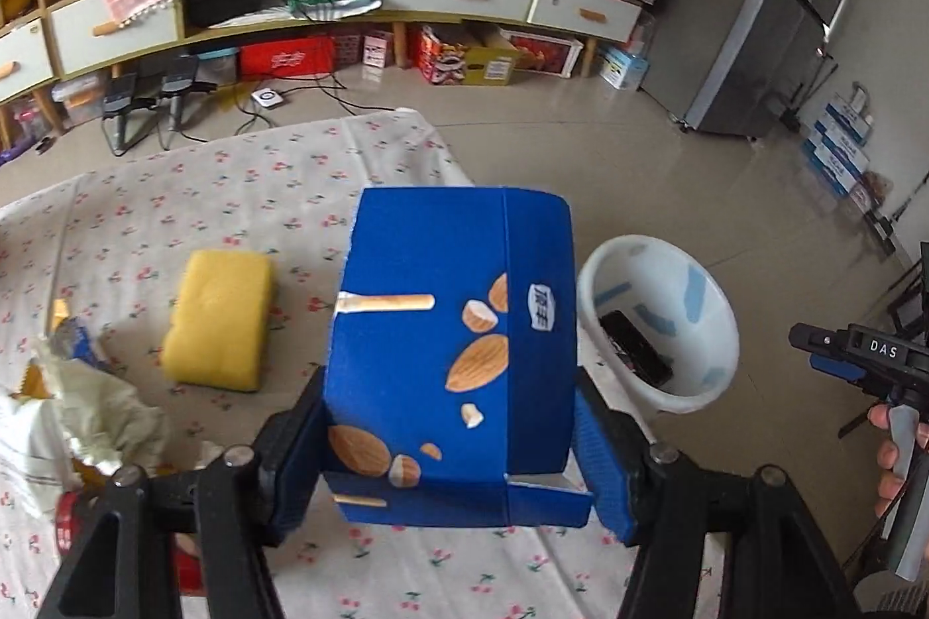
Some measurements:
Based on the image, is the box @ column 452, row 340 less than 4 cm across?
[A] Yes
[B] No
[B] No
If the robot picked up the yellow sponge, would it need to carry it left or right to reach the box @ column 452, row 340?
[A] left
[B] right
[B] right
Depth from the camera, the box @ column 452, row 340 as reference: is the yellow sponge farther or closer?
[A] farther
[B] closer
[A] farther
